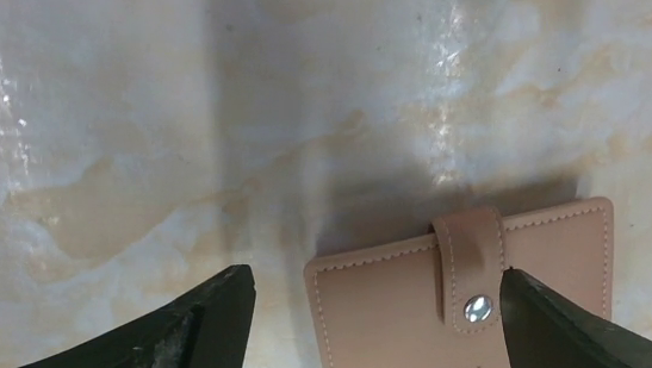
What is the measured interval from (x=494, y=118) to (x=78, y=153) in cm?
12.1

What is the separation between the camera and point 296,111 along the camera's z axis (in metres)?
0.150

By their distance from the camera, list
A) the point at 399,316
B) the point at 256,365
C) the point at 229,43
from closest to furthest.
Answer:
the point at 229,43, the point at 399,316, the point at 256,365

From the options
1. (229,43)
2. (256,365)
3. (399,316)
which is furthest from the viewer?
(256,365)

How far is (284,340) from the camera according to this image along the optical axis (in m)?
0.180

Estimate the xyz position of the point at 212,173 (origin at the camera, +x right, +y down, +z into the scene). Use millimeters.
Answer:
(-32, -3, 153)

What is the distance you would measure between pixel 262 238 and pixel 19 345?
82 millimetres

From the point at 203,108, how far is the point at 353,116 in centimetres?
4.2

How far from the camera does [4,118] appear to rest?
13.9 cm

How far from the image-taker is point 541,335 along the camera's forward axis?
0.342ft

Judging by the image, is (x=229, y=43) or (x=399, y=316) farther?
(x=399, y=316)

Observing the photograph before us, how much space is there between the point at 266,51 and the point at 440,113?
0.179ft

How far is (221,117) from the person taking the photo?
147 mm

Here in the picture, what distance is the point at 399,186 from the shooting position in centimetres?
16.4

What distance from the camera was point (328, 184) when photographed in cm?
16.0

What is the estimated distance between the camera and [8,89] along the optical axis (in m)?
0.137

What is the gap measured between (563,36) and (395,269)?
88mm

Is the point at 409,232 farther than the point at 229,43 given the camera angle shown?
Yes

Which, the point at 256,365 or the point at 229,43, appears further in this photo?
the point at 256,365

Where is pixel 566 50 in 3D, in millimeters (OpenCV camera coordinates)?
(74, -41, 155)

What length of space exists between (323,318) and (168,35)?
91 millimetres

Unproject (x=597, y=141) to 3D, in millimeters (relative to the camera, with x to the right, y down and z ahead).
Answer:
(93, -15, 169)

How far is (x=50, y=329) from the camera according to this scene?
164 mm
